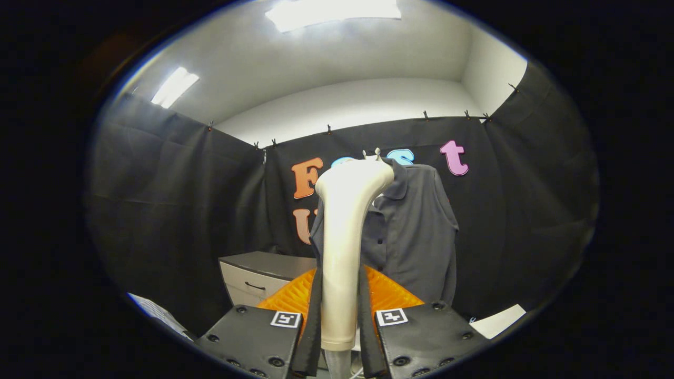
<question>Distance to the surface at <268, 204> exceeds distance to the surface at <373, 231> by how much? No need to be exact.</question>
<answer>Looks like 1.0 m.</answer>
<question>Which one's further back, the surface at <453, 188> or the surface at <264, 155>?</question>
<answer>The surface at <264, 155> sits farther back.</answer>
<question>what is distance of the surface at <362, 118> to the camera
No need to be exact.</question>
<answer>1.6 m from the camera.</answer>
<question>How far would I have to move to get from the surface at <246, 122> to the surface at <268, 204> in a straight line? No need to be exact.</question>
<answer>I'd say 1.8 m.</answer>
